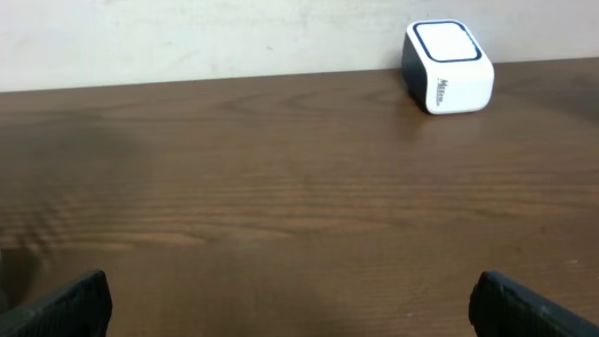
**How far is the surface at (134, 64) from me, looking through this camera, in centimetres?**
55 centimetres.

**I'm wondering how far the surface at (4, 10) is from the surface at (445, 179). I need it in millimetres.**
607 millimetres.

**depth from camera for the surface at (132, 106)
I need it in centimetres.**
51 centimetres.

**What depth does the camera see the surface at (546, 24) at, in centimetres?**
60 centimetres.

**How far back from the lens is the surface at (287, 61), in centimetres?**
58 centimetres.

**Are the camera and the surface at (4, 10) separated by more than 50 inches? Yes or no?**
No.

